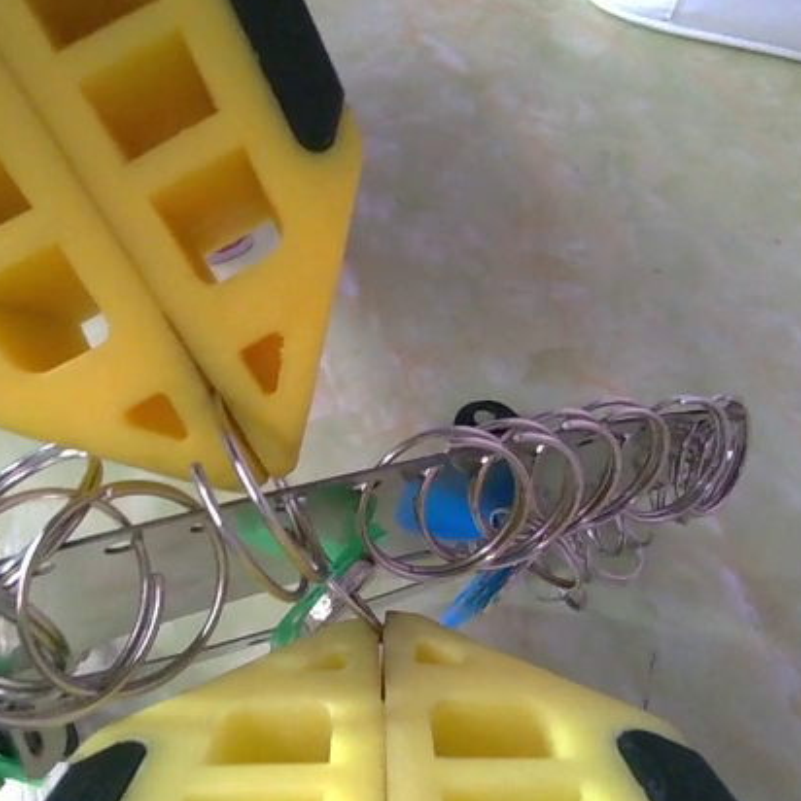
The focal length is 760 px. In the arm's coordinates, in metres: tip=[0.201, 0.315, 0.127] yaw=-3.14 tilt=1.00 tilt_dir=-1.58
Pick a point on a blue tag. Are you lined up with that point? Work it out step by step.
Blue tag: pixel (442, 502)
Going straight down, the gripper lands at: (375, 746)
Error right in the image ~ 0.010 m
Error up in the image ~ 0.024 m
Image right, in the arm's axes = (cos(yaw), sin(yaw)) = (cos(-3.14), sin(-3.14)) = (-1.000, -0.002)
Image up, in the arm's axes = (-sin(yaw), cos(yaw)) = (0.002, -1.000)
Move = error right * image right + error up * image up = 0.010 * (-1.000, -0.002) + 0.024 * (0.002, -1.000) = (-0.010, -0.024) m
Target = tip + move = (0.201, 0.315) + (-0.010, -0.024) = (0.191, 0.291) m
Distance to move = sqrt((-0.010)**2 + (-0.024)**2) = 0.026 m
Lined up (within 0.02 m)? 0.026 >= 0.02, so no
